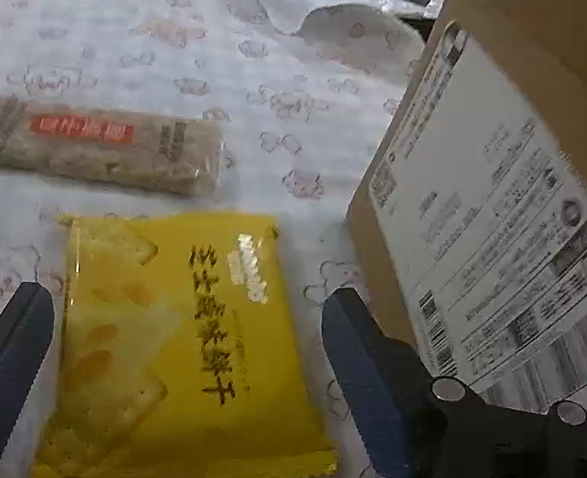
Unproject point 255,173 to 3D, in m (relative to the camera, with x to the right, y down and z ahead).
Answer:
(-0.017, -0.029, 0.208)

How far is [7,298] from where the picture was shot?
128 mm

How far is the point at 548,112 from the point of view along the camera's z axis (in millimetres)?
91

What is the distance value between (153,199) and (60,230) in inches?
1.55

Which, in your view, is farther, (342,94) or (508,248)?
(342,94)

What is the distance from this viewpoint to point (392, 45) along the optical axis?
1.095 ft

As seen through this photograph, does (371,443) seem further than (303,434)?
No

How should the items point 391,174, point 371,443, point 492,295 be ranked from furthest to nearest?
1. point 391,174
2. point 492,295
3. point 371,443

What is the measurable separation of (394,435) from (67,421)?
79mm

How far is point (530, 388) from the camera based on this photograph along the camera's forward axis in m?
0.09

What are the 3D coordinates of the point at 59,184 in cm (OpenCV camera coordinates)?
(-9.1, -2.0, 16.6)

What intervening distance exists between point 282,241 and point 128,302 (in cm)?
7.4

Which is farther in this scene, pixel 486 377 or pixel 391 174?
pixel 391 174

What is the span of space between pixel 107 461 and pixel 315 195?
0.14 metres

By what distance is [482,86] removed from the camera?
0.11 m

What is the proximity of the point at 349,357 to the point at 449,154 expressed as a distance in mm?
63

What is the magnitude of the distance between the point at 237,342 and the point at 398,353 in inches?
2.01

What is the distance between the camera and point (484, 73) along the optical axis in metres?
0.11

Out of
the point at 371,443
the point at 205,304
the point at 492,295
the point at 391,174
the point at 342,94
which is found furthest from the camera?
the point at 342,94

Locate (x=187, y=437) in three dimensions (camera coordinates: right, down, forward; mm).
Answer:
(-24, 51, 110)

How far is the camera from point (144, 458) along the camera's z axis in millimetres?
104

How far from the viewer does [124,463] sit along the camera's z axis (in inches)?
4.02

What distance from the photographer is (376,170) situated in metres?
0.17
